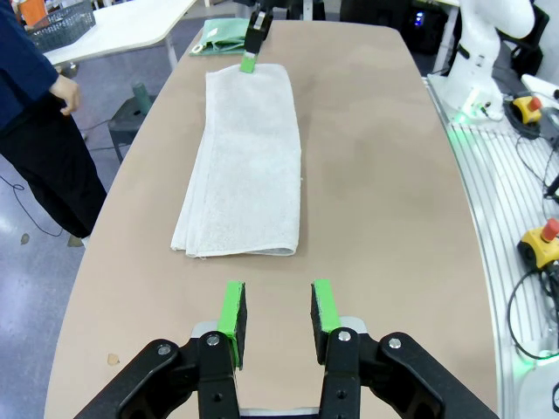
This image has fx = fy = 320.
Please report the distance between the lens and pixel (52,242). Answer in m. Digits only.
1.474

Which is closest to the camera between pixel (92,378) and the dark grey basket located at (65,18)?
pixel (92,378)

I'm wondering how far the dark grey basket located at (65,18) is from pixel (92,378). Answer in m. Digits only.
1.335

In terms of depth, which comes first from the camera: pixel (86,97) or pixel (407,262)?
pixel (407,262)

